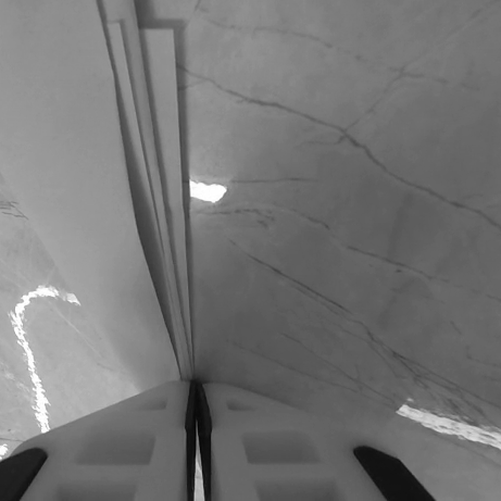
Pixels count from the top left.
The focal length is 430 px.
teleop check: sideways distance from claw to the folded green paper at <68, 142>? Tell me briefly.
2 centimeters left, more or less.
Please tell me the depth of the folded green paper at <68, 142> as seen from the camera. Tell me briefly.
About 7 centimeters.
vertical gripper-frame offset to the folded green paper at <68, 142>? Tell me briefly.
6 centimeters up in the tool frame.
